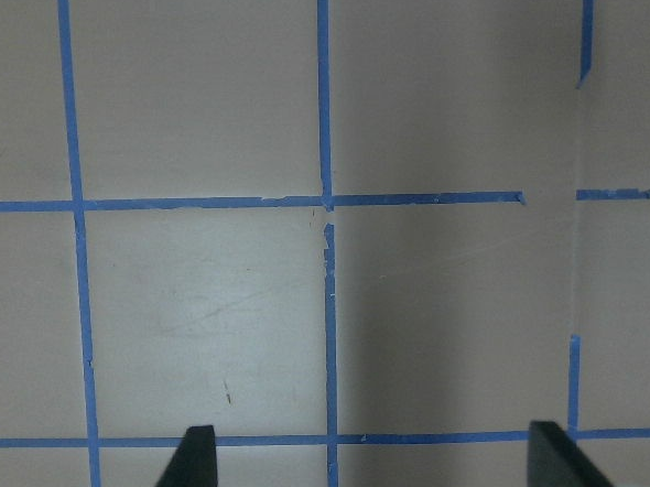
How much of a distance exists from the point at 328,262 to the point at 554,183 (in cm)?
22.6

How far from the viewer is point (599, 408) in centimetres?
50.2

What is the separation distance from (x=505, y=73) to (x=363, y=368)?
310 millimetres

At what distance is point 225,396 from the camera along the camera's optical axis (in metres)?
0.51

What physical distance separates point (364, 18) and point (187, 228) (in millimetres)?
256

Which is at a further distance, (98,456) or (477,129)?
(98,456)

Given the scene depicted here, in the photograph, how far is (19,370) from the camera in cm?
50.7

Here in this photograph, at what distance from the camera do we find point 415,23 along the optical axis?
18.53 inches

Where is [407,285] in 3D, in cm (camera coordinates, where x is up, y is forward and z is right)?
(-4.1, 49.3, 7.9)

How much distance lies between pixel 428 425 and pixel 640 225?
28.2 cm

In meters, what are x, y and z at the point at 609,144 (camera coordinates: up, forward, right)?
(0.092, 0.478, 0.267)

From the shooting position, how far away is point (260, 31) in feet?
1.55

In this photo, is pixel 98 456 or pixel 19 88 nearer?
pixel 19 88

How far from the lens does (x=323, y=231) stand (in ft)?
1.61

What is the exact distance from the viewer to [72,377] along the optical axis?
507 millimetres

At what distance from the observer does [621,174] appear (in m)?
0.48

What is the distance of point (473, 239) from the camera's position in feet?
1.60

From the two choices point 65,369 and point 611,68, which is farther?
point 65,369

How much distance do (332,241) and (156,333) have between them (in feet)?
0.64

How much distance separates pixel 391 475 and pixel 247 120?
377 mm

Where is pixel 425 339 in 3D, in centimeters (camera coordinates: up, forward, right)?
(-9.4, 49.8, 9.9)
